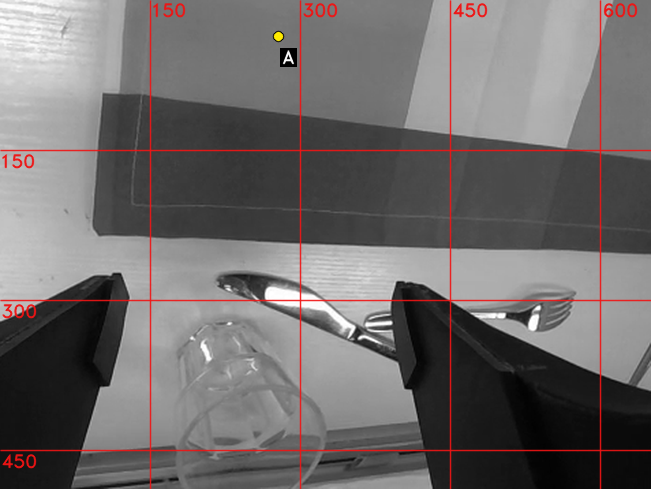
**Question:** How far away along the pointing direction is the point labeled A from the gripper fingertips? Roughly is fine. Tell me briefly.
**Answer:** 20 centimetres.

